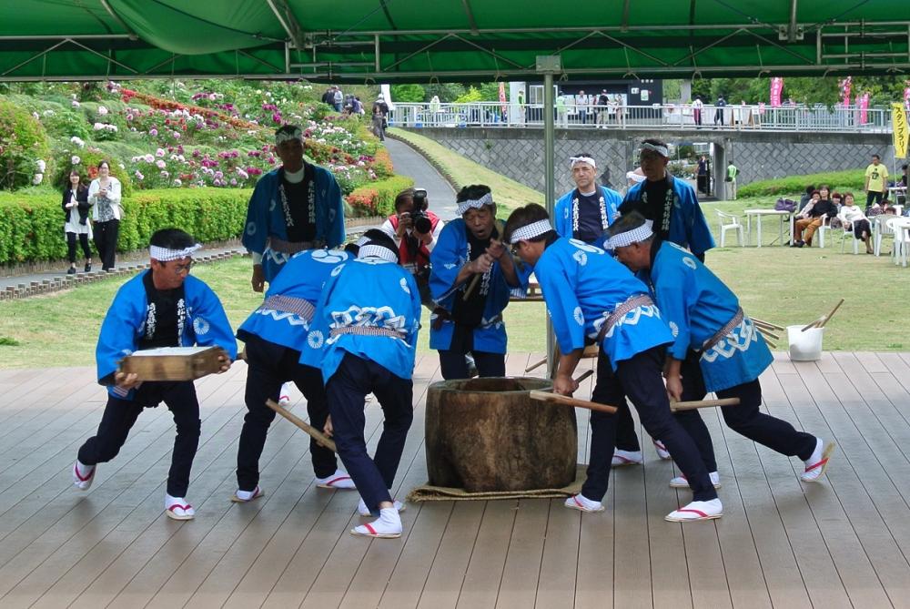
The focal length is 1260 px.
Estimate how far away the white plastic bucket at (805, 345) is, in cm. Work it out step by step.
Endpoints: (787, 342), (823, 342)
True size ≈ 26.9 cm
Size in pixels = 823 - 787 = 36 px
Depth = focal length · true size / size in pixels = 1260 · 26.9 / 36 = 941.5 cm
